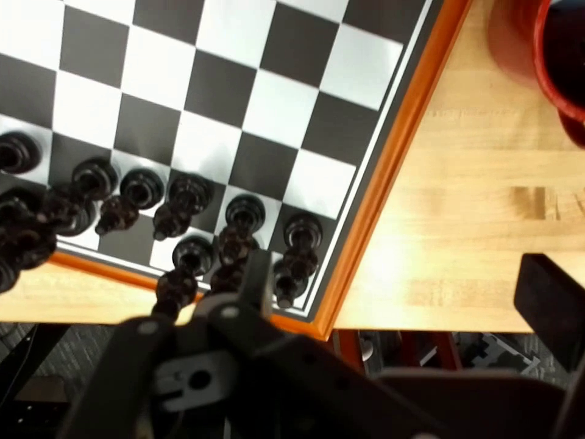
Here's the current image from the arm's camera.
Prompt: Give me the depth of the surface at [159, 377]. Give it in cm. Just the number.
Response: 9.6

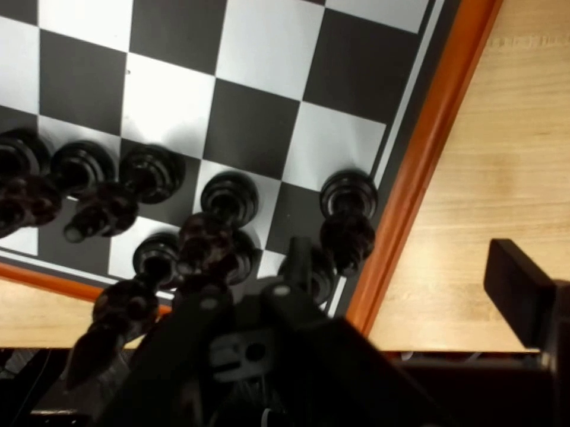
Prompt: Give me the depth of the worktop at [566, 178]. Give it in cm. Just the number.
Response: 20.9

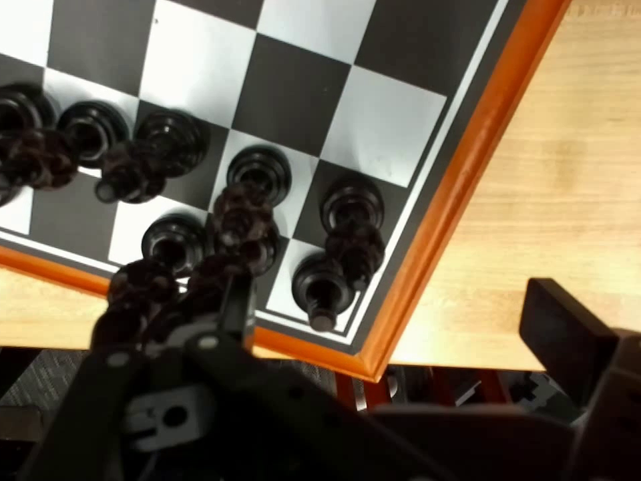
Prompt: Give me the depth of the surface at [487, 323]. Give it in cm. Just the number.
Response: 26.1

